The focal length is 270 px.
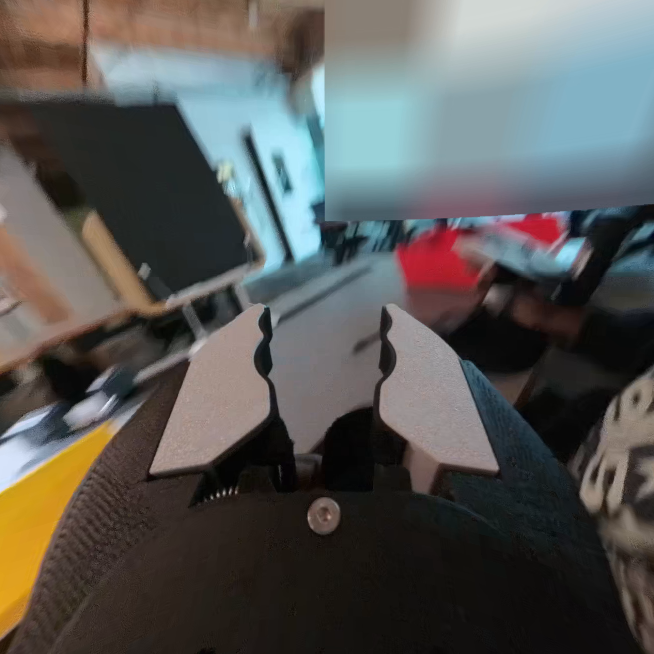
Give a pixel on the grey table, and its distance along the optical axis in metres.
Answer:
(318,371), 0.485 metres

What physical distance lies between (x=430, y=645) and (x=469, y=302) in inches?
23.11

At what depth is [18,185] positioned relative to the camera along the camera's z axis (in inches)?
194.85

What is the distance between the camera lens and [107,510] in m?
0.054

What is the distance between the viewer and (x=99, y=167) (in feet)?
1.881

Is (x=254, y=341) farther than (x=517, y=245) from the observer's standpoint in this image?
No

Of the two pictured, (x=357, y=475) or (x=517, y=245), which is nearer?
(x=357, y=475)

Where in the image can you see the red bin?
[435,262]

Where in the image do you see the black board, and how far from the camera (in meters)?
[141,198], 0.607 meters

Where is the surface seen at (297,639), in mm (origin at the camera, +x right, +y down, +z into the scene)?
(-4, 42, 37)

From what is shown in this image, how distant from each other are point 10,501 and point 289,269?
15.942ft

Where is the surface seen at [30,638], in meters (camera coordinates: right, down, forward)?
(-0.043, 0.045, 0.040)

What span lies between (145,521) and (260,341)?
2.28 inches

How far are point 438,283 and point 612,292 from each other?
291mm

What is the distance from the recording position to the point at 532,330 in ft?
1.252

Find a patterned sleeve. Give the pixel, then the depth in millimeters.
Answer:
[623, 460], 182 millimeters

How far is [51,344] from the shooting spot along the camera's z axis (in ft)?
4.529

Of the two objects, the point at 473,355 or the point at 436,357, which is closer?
the point at 436,357

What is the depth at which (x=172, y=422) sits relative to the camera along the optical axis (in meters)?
0.071

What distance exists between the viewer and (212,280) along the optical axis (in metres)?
0.666

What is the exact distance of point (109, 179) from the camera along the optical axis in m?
0.580
